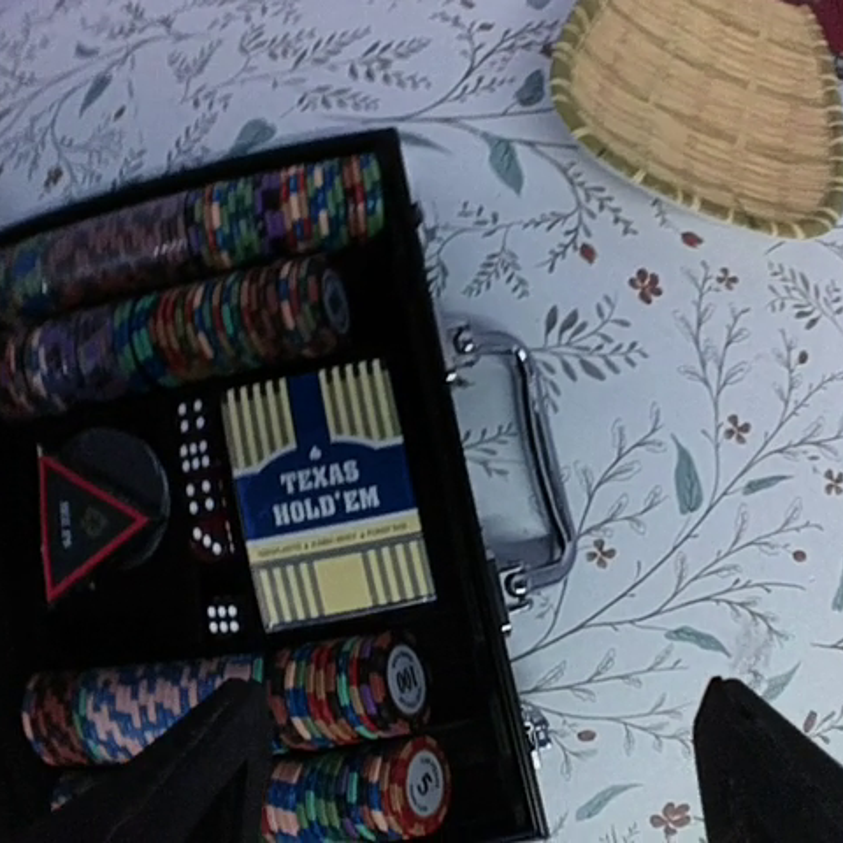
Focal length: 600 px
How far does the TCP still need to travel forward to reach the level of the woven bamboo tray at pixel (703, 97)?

Around 27.6 cm to go.

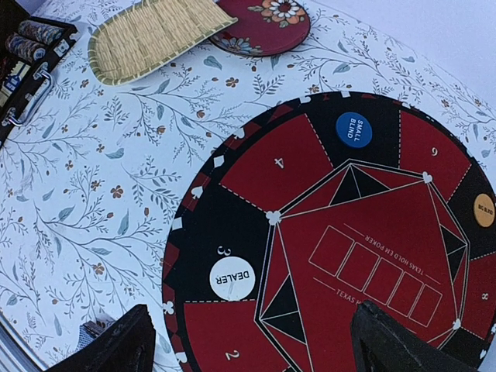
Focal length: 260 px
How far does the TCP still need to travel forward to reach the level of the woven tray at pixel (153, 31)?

Around 35.1 cm to go.

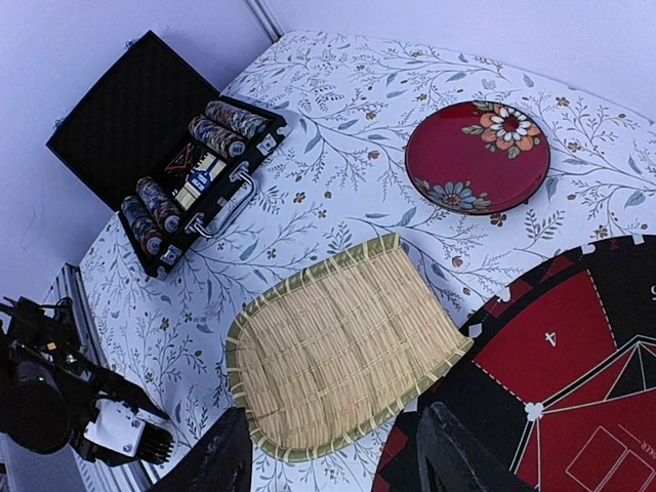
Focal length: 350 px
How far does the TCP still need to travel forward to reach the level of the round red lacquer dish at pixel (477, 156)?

Around 29.1 cm to go.

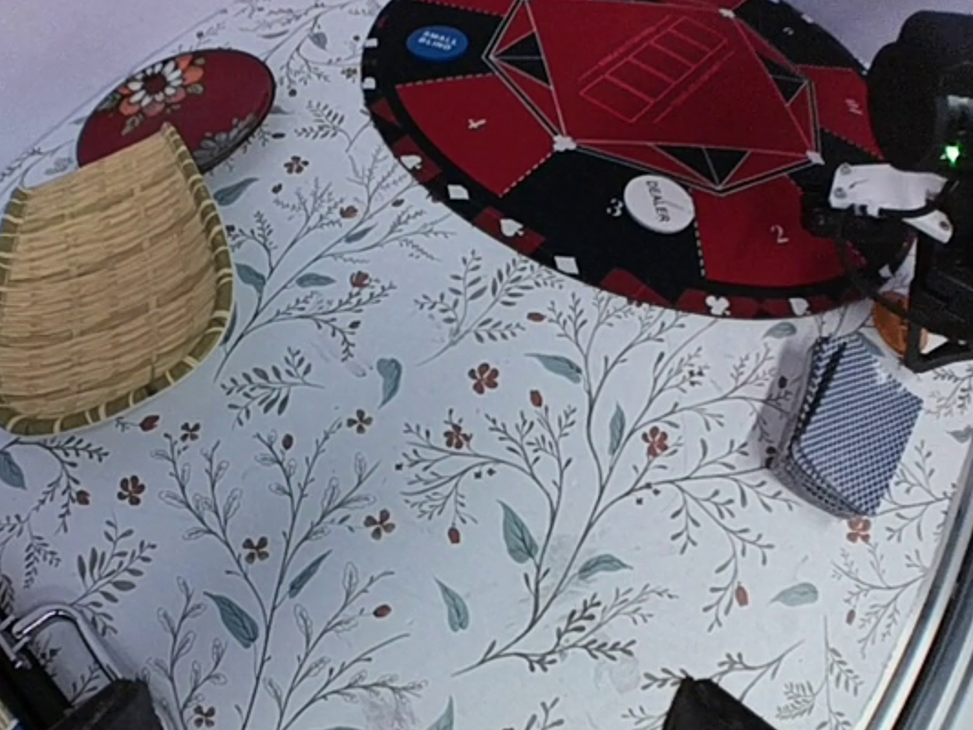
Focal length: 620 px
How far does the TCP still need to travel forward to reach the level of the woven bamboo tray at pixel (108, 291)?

Around 28.5 cm to go.

